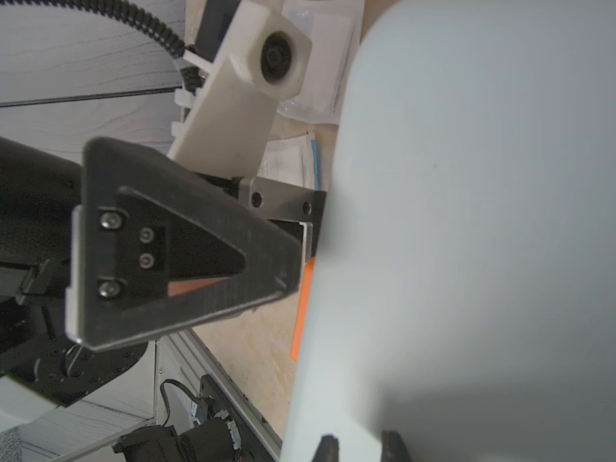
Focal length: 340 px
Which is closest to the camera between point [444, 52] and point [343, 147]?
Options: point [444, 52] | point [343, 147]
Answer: point [444, 52]
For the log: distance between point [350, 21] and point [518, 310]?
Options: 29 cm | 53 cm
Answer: 29 cm
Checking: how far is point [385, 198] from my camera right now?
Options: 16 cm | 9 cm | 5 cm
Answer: 9 cm
